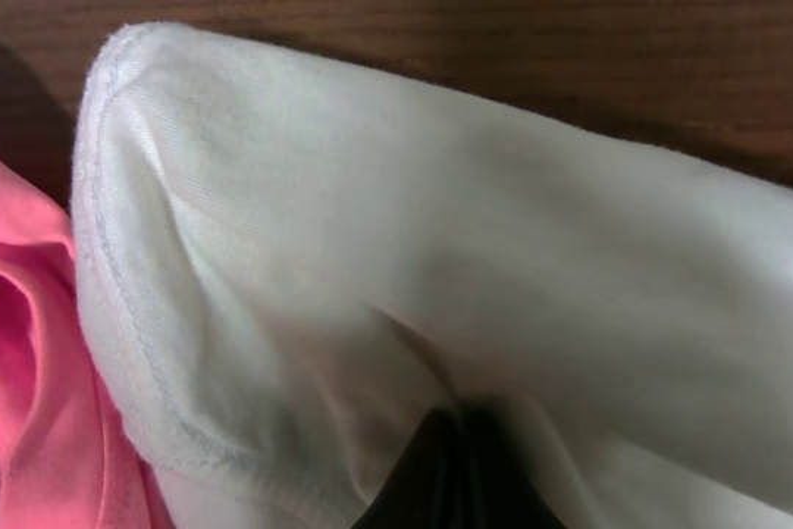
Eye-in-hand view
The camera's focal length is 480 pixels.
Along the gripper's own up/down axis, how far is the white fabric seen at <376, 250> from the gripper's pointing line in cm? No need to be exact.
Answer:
3 up
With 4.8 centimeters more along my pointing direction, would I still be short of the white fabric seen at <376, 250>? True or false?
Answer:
False
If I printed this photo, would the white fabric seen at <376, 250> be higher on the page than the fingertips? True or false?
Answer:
True
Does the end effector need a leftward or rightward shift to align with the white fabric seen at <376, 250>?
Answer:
left
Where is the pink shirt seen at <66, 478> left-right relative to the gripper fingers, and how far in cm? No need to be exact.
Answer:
7 to the left
